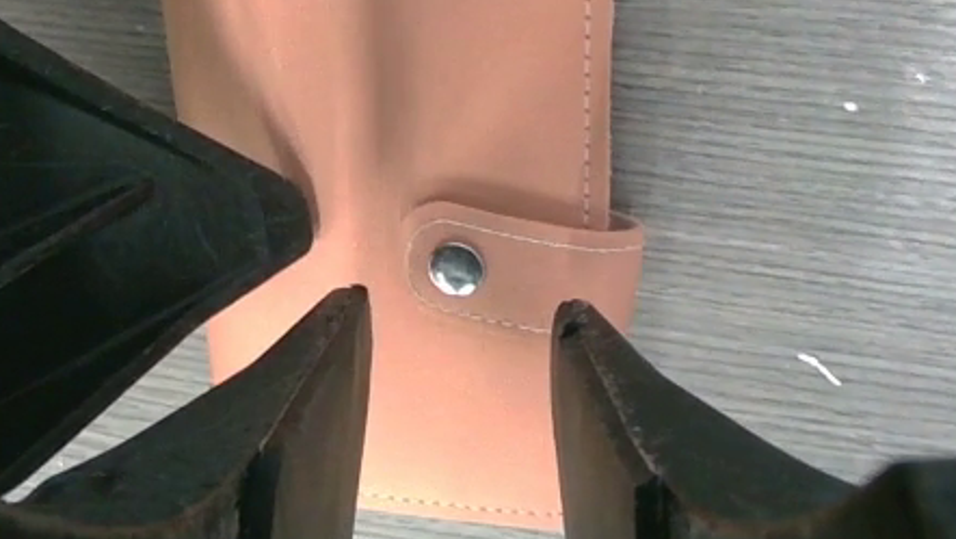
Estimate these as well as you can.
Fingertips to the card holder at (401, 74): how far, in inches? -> 1.6
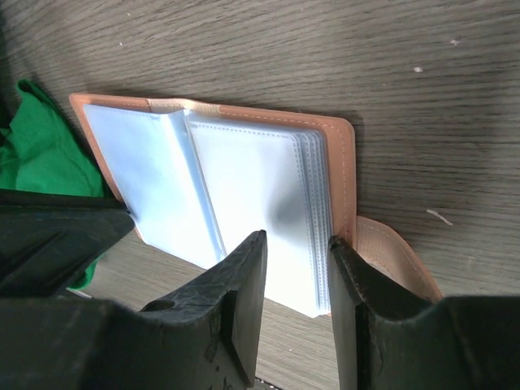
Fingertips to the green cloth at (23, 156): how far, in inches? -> 9.9
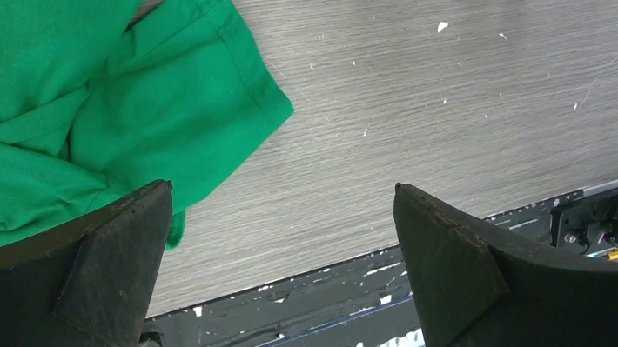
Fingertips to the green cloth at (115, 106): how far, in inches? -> 5.2
